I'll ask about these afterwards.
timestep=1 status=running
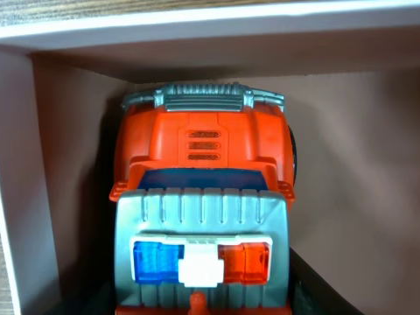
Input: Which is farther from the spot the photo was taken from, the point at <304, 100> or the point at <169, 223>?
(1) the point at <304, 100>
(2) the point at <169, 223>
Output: (1) the point at <304, 100>
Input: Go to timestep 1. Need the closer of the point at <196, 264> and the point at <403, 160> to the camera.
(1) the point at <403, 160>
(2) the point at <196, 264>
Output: (2) the point at <196, 264>
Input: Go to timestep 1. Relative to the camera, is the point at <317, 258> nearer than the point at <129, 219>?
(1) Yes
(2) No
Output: (2) No
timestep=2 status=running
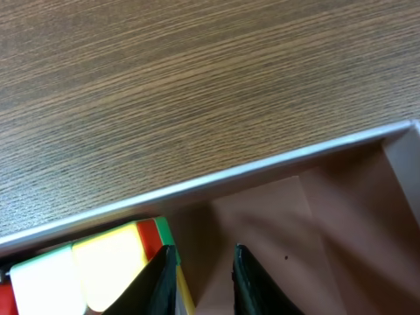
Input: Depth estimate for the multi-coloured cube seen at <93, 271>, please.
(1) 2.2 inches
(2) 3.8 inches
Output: (2) 3.8 inches
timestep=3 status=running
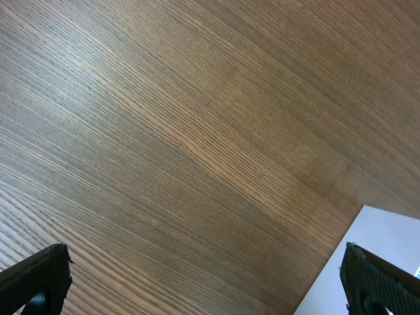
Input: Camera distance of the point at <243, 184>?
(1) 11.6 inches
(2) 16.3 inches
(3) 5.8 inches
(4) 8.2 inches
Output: (1) 11.6 inches
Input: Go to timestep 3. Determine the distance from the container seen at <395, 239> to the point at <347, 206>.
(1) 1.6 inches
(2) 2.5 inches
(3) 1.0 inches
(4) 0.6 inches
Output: (2) 2.5 inches
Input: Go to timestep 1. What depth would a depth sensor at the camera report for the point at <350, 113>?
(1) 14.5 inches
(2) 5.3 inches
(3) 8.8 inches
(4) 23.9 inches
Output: (2) 5.3 inches
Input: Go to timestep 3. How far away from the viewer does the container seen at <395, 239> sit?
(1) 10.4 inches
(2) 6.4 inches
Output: (1) 10.4 inches
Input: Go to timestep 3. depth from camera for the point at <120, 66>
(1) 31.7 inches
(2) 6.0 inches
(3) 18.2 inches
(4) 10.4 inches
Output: (4) 10.4 inches
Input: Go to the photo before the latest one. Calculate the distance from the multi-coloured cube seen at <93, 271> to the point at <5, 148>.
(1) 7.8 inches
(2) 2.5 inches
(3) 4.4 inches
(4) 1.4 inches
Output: (3) 4.4 inches
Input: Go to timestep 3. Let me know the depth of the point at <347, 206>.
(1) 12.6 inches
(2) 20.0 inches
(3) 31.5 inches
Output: (1) 12.6 inches
